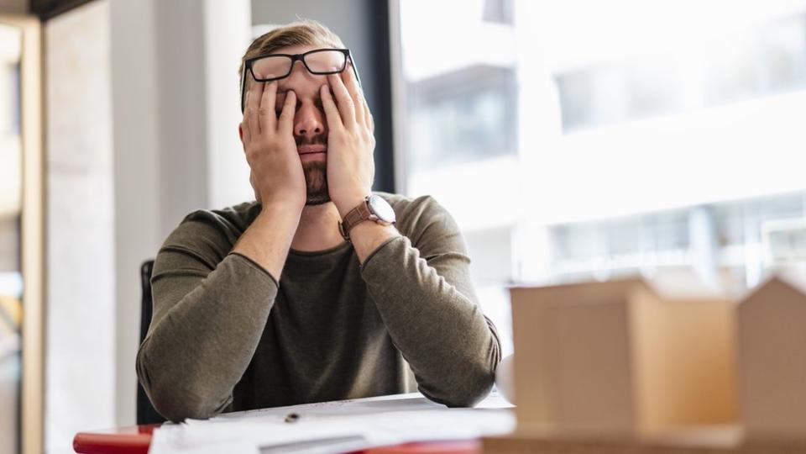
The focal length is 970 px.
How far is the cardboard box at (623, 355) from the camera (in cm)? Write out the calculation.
Edges: (513, 354), (735, 354)
Real size ≈ 12.6 cm
Size in pixels = 735 − 513 = 222 px
Depth = focal length × real size ÷ size in pixels = 970 × 12.6 ÷ 222 = 55.1 cm
